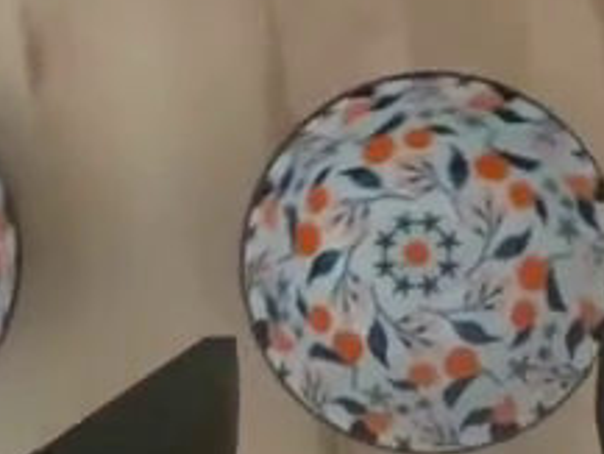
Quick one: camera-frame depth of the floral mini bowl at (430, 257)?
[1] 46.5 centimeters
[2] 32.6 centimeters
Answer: [2] 32.6 centimeters
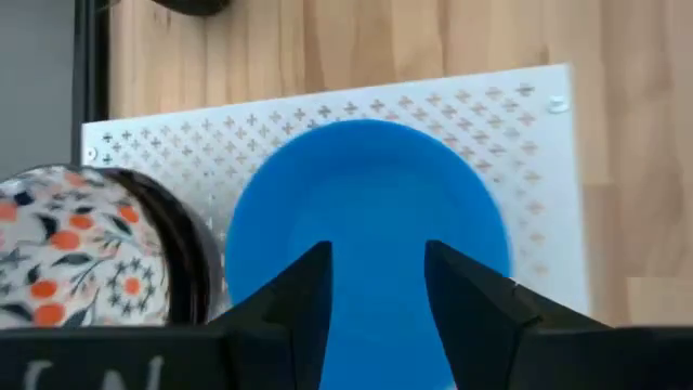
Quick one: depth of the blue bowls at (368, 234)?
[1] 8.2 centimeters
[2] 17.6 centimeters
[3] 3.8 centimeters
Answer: [2] 17.6 centimeters
